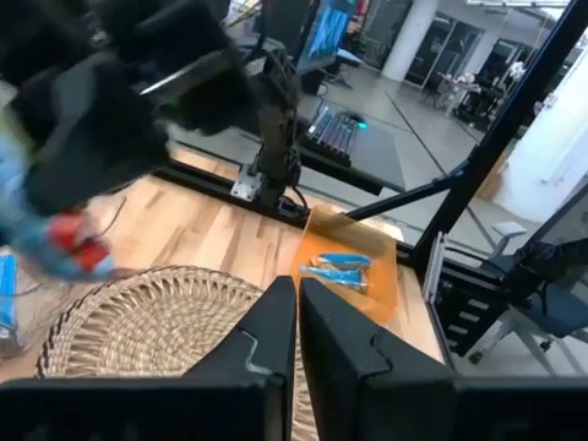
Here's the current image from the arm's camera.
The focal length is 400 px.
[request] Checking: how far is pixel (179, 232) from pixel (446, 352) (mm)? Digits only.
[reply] 533
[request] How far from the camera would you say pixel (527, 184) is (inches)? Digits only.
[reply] 151.8
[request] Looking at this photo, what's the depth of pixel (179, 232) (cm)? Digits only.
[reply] 73.3
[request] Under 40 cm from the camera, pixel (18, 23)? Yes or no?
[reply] Yes
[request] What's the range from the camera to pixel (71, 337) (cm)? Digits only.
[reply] 46.2
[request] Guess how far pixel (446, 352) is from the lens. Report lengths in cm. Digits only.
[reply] 73.0
